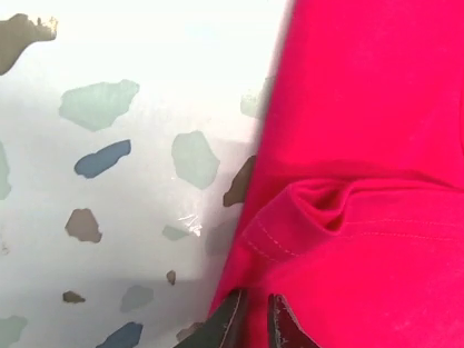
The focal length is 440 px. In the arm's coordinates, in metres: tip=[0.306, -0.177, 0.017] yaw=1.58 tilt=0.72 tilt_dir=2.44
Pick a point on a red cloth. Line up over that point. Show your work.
Red cloth: at (447, 115)
Spot straight below the gripper: (252, 298)
Gap right in the picture ≈ 0.088 m
Gap up in the picture ≈ 0.060 m
Picture right, in the arm's axes = (cos(yaw), sin(yaw)) = (cos(1.58), sin(1.58)) = (-0.009, 1.000)
Picture up, in the arm's axes = (-sin(yaw), cos(yaw)) = (-1.000, -0.009)
Move = gap right × picture right + gap up × picture up = 0.088 × (-0.009, 1.000) + 0.060 × (-1.000, -0.009) = (-0.061, 0.087) m
Target = tip + move = (0.306, -0.177) + (-0.061, 0.087) = (0.245, -0.090) m
Length of the move = √((-0.061)² + 0.087²) = 0.106 m
Lined up before moving (within 0.02 m)? 0.106 ≥ 0.02, so no
